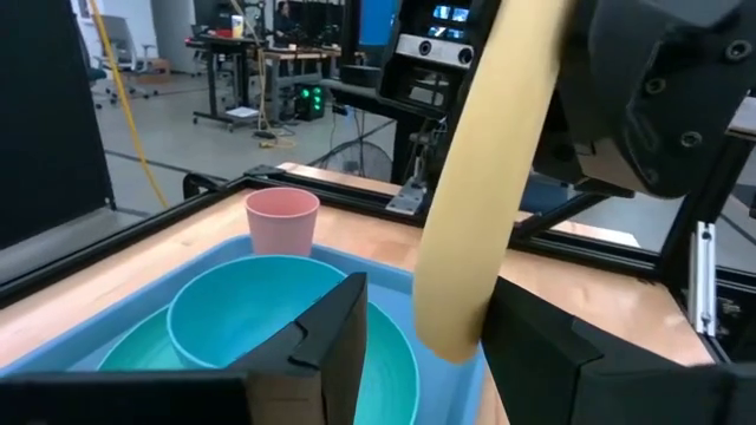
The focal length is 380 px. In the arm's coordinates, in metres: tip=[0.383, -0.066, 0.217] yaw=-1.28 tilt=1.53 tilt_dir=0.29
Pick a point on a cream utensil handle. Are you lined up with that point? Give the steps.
Cream utensil handle: at (487, 167)
Going straight down, the gripper lands at: (416, 283)
Gap right in the picture ≈ 0.006 m
Gap up in the picture ≈ -0.016 m (measured parallel to the ground, though from here the point appears above the landing spot)
Picture right, in the arm's axes = (cos(yaw), sin(yaw)) = (cos(-1.28), sin(-1.28)) = (0.287, -0.958)
Picture up, in the arm's axes = (-sin(yaw), cos(yaw)) = (0.958, 0.287)
Move = gap right · picture right + gap up · picture up = 0.006 · (0.287, -0.958) + (-0.016) · (0.958, 0.287) = (-0.014, -0.010) m
Goal = tip + move = (0.383, -0.066) + (-0.014, -0.010) = (0.369, -0.076) m
Length of the move = √((-0.014)² + (-0.010)²) = 0.017 m
Lined up (within 0.02 m)? 0.017 < 0.02, so yes
